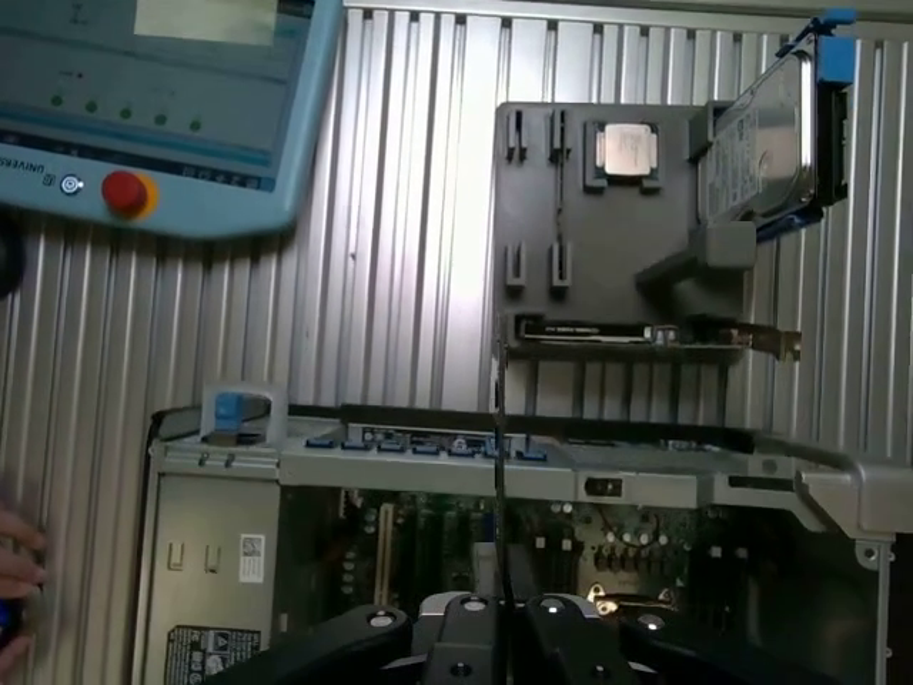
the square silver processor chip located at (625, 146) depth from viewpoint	46 cm
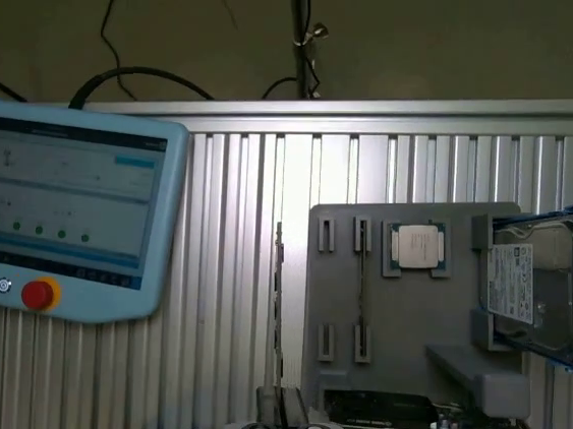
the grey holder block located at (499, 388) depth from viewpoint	27 cm
